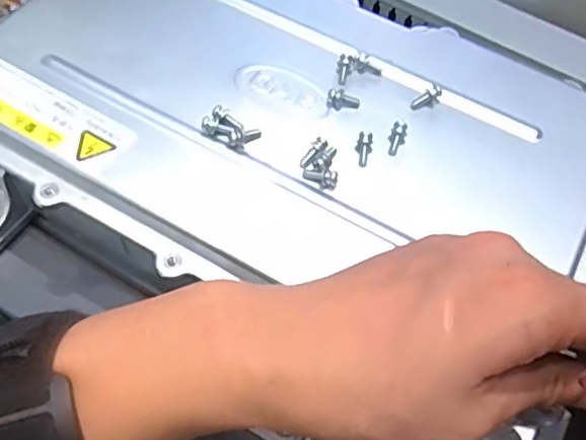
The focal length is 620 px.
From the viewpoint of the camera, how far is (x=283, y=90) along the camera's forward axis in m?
0.32

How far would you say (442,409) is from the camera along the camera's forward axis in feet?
0.60

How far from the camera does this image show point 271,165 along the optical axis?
29.4 centimetres

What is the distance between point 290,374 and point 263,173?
12.7 cm

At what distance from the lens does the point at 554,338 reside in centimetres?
17.8

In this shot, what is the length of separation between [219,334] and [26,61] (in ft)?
0.66

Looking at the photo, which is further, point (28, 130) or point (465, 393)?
point (28, 130)

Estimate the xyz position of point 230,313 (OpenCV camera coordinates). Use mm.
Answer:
(-20, 30, 199)

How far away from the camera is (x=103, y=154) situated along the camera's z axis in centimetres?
29.0

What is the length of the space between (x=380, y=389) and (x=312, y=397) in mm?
20

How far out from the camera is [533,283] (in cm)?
18.0

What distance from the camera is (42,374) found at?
19.0 centimetres

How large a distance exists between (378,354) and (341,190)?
12.3 centimetres

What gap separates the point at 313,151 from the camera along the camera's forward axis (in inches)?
11.59

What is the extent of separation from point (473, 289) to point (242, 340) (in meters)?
0.07

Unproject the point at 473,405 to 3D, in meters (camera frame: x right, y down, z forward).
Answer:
(0.054, 0.056, 0.187)

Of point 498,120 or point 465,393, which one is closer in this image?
point 465,393

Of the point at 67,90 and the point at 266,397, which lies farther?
the point at 67,90

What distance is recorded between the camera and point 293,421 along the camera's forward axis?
18.9cm

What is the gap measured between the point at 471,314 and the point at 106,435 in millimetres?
116

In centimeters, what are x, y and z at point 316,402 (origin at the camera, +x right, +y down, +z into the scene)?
(0.7, 5.4, 18.5)
